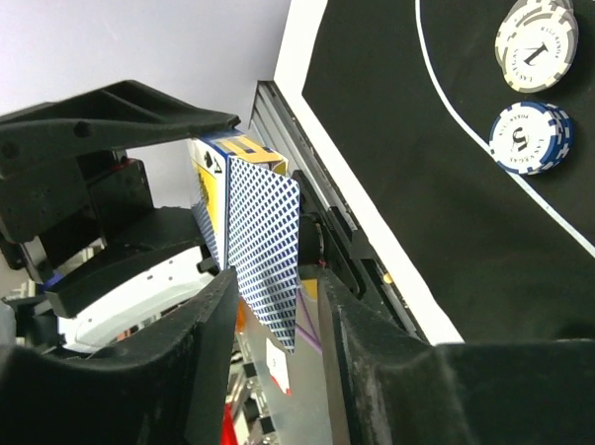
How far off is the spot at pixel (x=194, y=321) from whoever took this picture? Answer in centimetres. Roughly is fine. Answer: 9 centimetres.
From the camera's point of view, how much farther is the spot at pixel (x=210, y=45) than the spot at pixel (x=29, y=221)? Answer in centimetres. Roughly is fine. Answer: 34 centimetres.
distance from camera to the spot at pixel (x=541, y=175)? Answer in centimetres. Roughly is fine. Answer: 23 centimetres.
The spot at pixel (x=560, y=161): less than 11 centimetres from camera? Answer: No.
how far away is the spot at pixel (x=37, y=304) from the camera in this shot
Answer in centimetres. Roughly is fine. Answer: 44 centimetres.
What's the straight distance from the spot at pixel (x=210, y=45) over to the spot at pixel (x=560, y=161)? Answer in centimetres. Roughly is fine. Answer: 49 centimetres.
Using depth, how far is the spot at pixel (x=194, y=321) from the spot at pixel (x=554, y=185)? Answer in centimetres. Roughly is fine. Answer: 22 centimetres.
